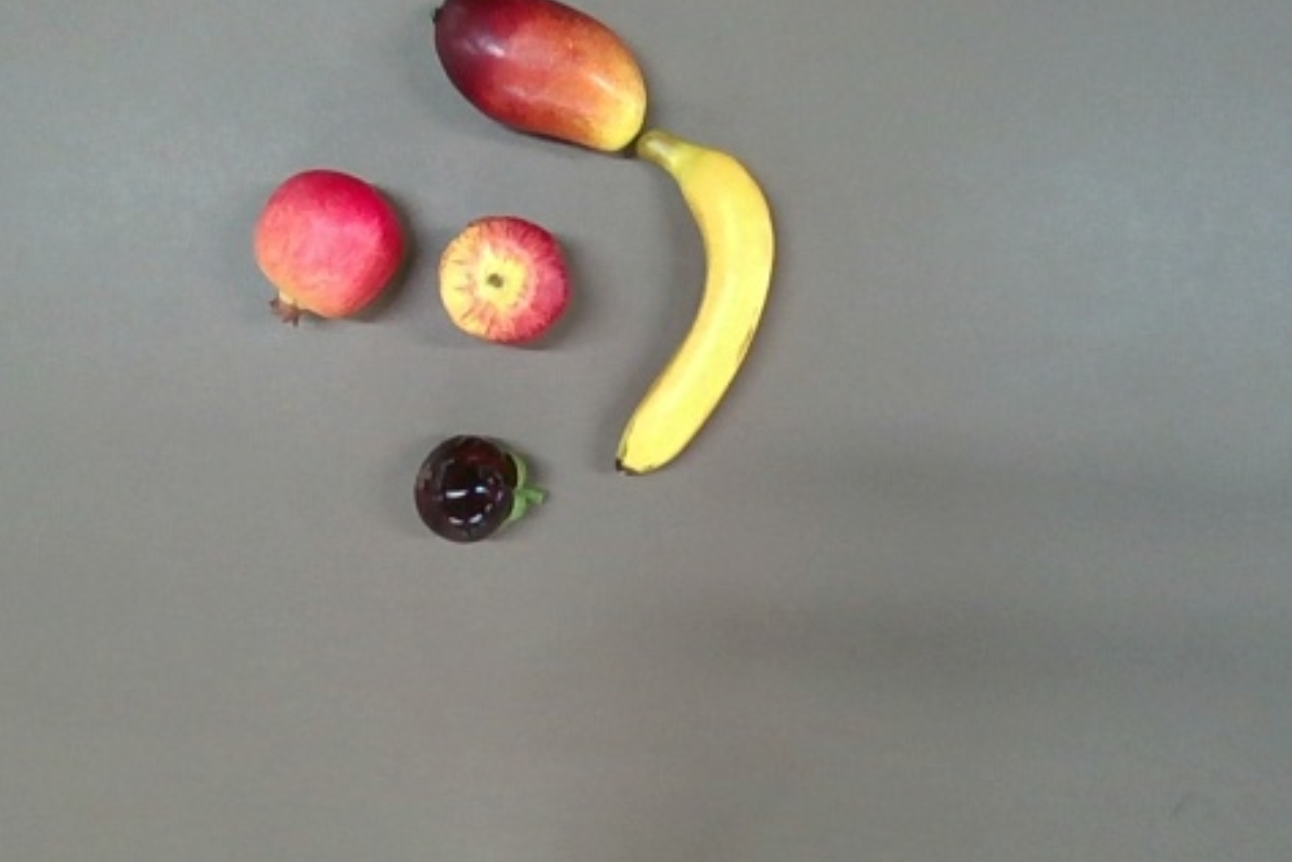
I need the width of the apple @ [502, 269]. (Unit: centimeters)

Approximately 6.9 cm

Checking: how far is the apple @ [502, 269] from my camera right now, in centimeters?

Approximately 56.4 cm

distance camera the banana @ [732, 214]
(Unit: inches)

Approximately 22.6 in

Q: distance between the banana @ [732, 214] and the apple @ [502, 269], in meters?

Approximately 0.129 m

